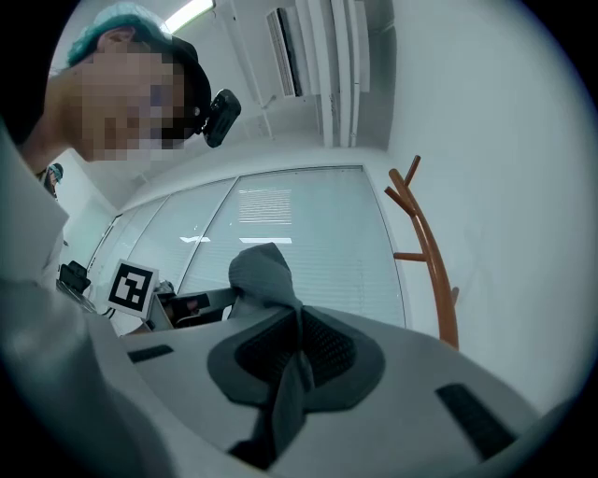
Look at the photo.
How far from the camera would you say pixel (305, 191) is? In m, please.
0.899 m
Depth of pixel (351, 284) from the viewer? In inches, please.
21.5 in
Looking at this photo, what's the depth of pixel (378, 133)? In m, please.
1.081 m
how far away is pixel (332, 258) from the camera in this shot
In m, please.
0.626 m
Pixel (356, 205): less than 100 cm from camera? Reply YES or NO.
YES
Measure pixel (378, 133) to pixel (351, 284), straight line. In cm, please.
143.0 cm
